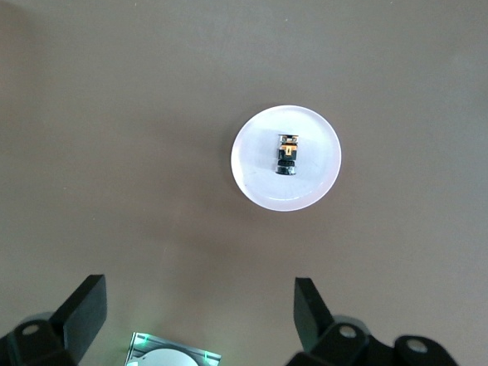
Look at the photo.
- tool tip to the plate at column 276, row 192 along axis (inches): 16.1
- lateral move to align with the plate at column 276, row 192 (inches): right: 4.3
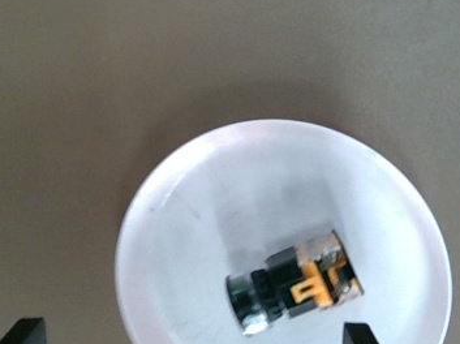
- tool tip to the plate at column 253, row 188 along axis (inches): 5.1
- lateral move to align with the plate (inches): right: 0.9
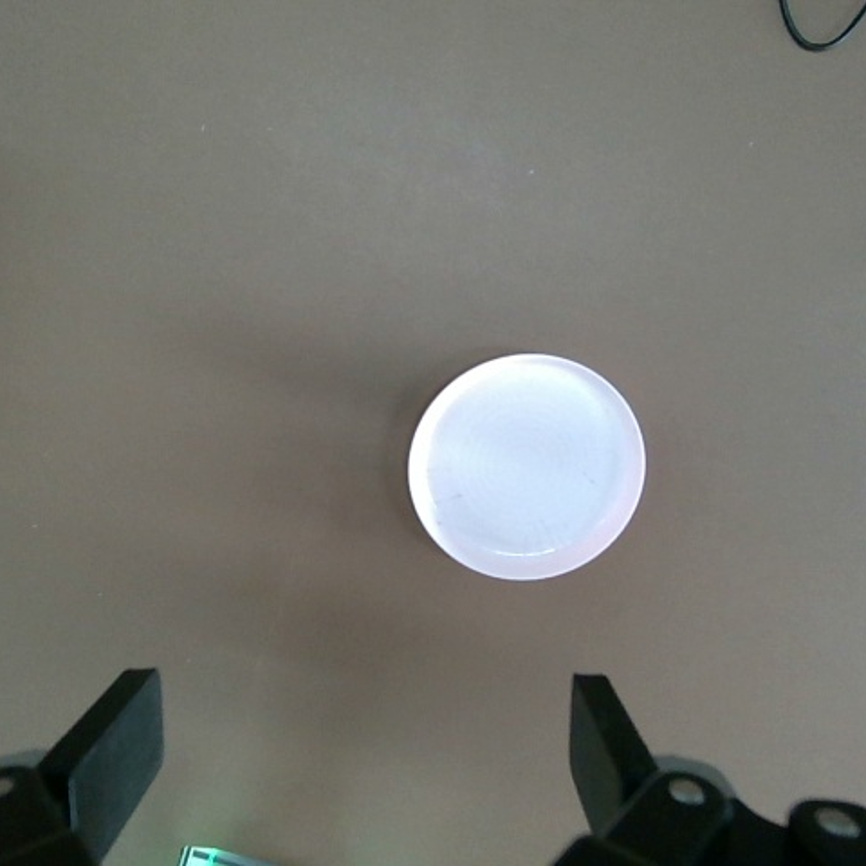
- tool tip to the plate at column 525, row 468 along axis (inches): 15.8
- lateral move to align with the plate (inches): right: 3.9
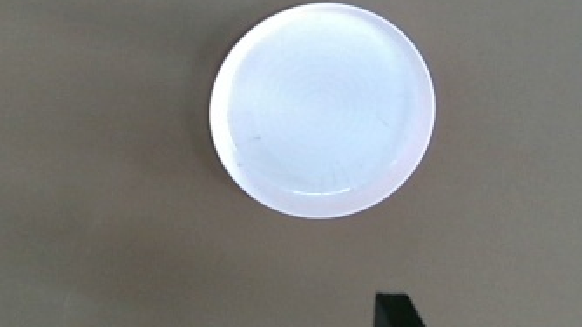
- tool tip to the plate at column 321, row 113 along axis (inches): 16.0
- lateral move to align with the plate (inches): right: 3.7
